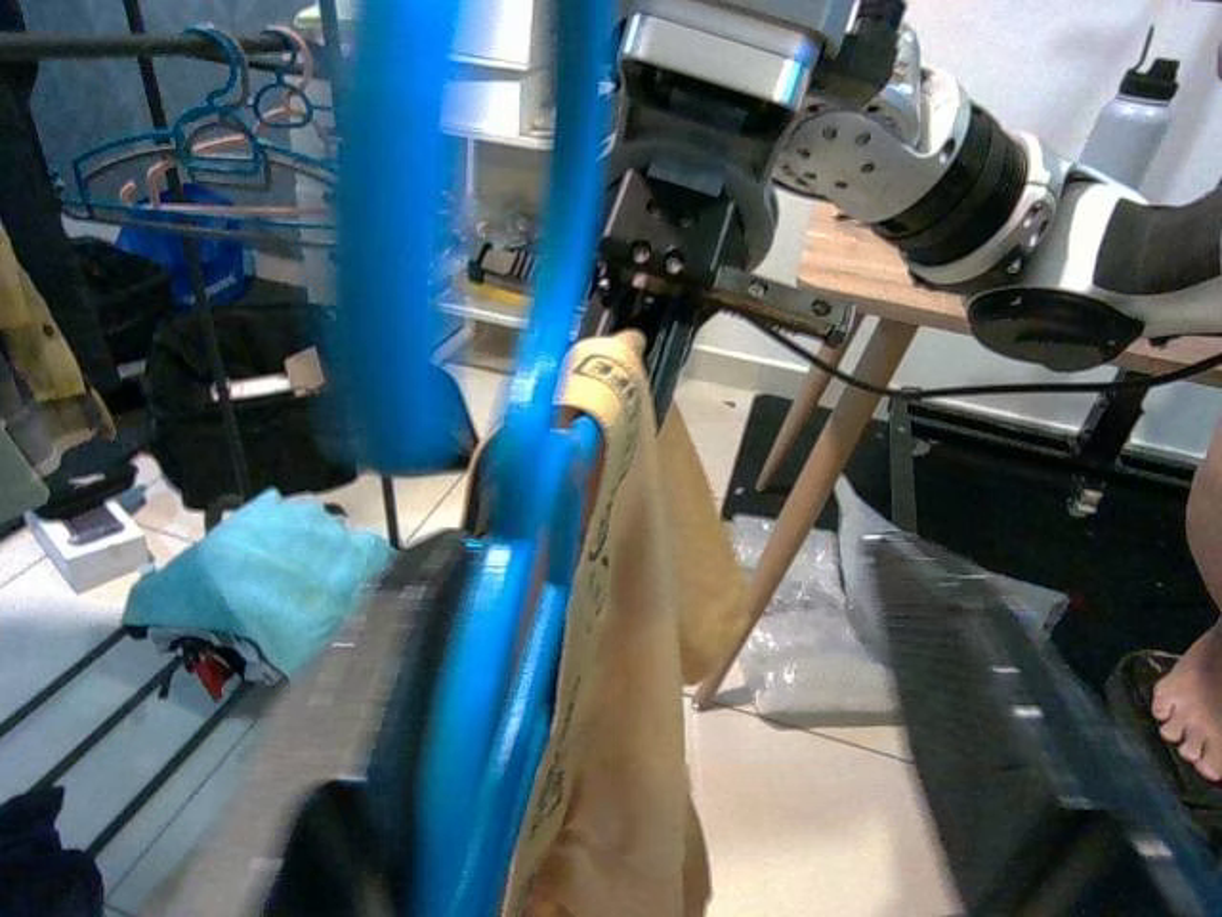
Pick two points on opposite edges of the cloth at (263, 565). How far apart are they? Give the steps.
Actual size ≈ 18.4 cm
Edges: (239, 644), (284, 500)
Size in the image = √((284 − 239)² + (644 − 500)²) = 151 px
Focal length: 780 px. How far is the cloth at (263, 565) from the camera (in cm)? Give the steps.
Depth = focal length × actual size ÷ size in the image = 780 × 18.4 ÷ 151 = 95.0 cm
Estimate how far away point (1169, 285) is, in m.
0.30
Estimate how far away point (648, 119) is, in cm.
22.9
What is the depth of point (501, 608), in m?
0.09
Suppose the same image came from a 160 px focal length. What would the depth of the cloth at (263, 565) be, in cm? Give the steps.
Depth = focal length × actual size ÷ size in the image = 160 × 18.4 ÷ 151 = 19.5 cm
